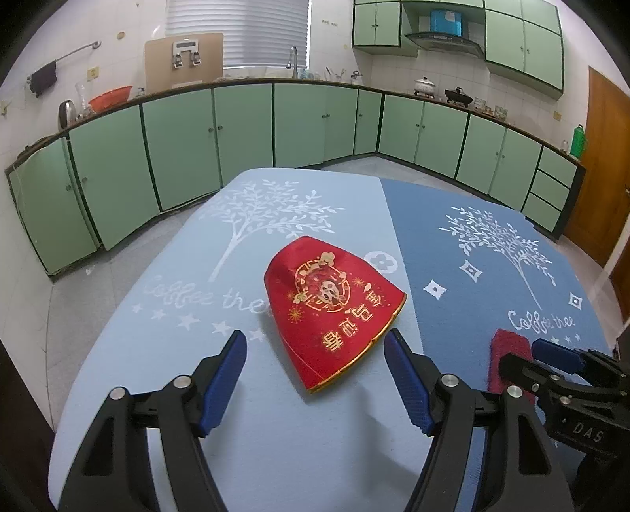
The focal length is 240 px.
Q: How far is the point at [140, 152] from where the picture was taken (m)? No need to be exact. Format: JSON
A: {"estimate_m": 0.97}
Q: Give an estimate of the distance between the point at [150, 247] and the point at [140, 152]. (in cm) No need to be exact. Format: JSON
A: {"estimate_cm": 53}
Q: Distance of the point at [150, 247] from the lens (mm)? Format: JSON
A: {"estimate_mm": 1094}
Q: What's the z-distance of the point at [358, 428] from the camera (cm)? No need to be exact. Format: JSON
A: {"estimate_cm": 11}
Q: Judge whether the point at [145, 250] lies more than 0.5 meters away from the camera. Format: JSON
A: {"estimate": true}
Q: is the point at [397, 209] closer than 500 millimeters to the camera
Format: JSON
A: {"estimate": true}
